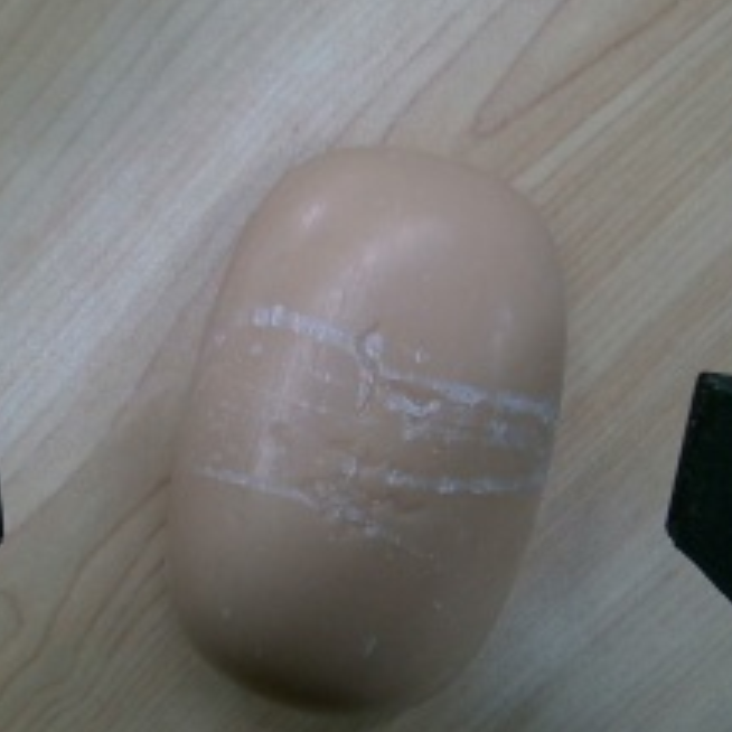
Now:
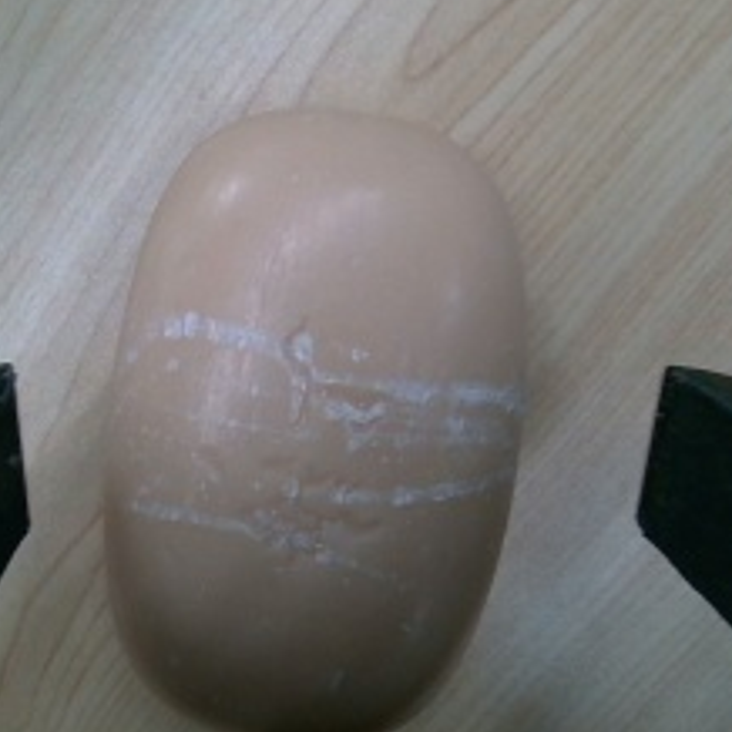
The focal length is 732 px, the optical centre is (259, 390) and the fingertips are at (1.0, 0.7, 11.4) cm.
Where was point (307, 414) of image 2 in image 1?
[371, 403]
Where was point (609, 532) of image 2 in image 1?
[621, 555]
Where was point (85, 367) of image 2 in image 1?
[164, 353]
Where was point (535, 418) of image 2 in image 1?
[563, 441]
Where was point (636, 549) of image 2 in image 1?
[644, 573]
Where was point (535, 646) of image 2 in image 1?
[543, 655]
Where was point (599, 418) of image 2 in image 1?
[620, 449]
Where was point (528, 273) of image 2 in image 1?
[569, 311]
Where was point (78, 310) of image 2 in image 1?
[163, 302]
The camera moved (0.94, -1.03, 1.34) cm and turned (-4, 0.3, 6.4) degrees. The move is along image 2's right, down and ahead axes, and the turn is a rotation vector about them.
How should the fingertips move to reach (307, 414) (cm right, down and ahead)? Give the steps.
Match in image 1: (371, 403)
Lens distortion: small
With the camera's turn undone = (371, 403) rotated by (4, -0.3, -6.4) degrees = (365, 340)
Disparity in y = 340 - 414 = -74 px
Pixels from centre = 340 - 390 = -50 px
Depth = (focal length * move down - pixels from centre * move ahead) / disparity = (732 * (-1.03) - (-50) * 1.34) / (-74) = (-753.96 - (-67)) / (-74) = -686.96 / (-74) = 9.3 cm
Right of the camera = (x - centre x) * depth / focal length = (307 - 259) * 9.3 / 732 = 0.6 cm
Down from the camera = (y - centre y) * depth / focal length = (414 - 390) * 9.3 / 732 = 0.3 cm
From the fingertips = (right, down, depth) - fingertips = (0.6, 0.3, 9.3) - (1.0, 0.7, 11.4) = (-0.4, -0.4, -2.1) cm
Is that point where the fingertips would close? maybe
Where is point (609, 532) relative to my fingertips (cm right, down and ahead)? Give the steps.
Match in image 1: (621, 555)
Lens distortion: small
With the camera's turn undone = (621, 555) rotated by (4, -0.3, -6.4) degrees = (625, 461)
Disparity in y = 461 - 532 = -71 px
Pixels from centre = 461 - 390 = 71 px
Depth = (focal length * move down - pixels from centre * move ahead) / disparity = (732 * (-1.03) - 71 * 1.34) / (-71) = (-753.96 - 95.14) / (-71) = -849.1 / (-71) = 12.0 cm
Right of the camera = (x - centre x) * depth / focal length = (609 - 259) * 12.0 / 732 = 5.7 cm
Down from the camera = (y - centre y) * depth / focal length = (532 - 390) * 12.0 / 732 = 2.3 cm
From the fingertips = (right, down, depth) - fingertips = (5.7, 2.3, 12.0) - (1.0, 0.7, 11.4) = (4.7, 1.6, 0.6) cm
Is that point where the fingertips would close? maybe
